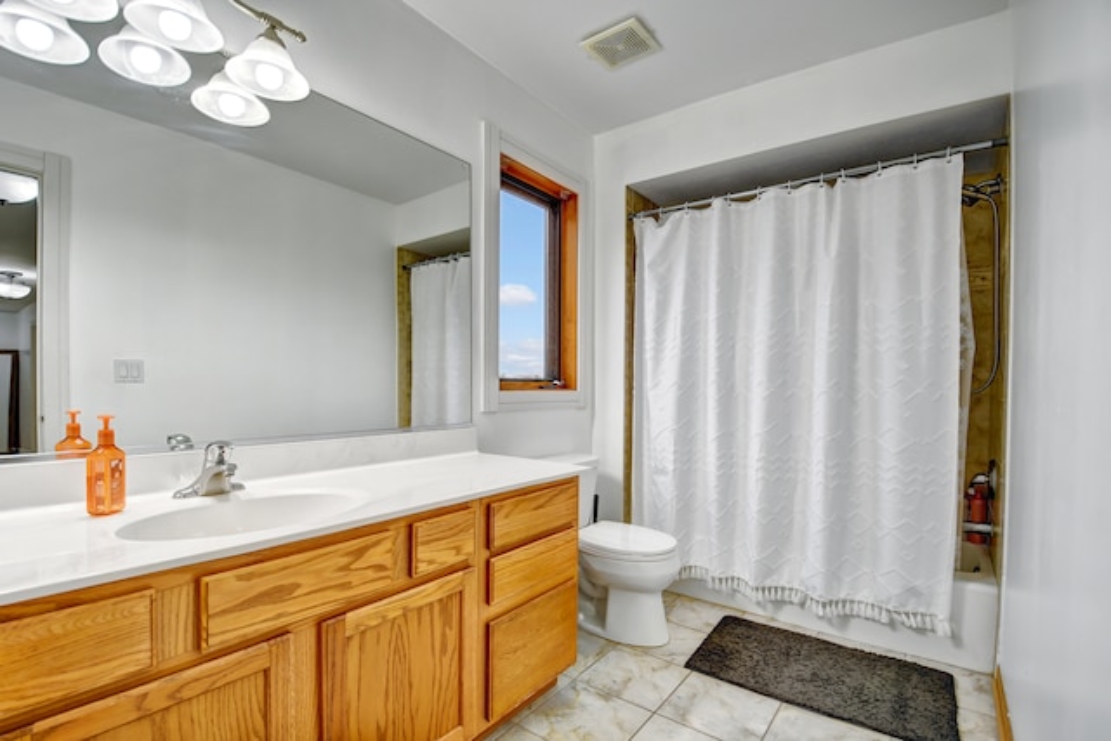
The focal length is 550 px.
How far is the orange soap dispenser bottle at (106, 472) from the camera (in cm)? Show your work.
Edges: (106, 414), (106, 516)
Physical size ≈ 22.0 cm
Size in the image = 516 − 414 = 102 px
Depth = focal length × physical size / size in the image = 550 × 22.0 / 102 = 118.6 cm
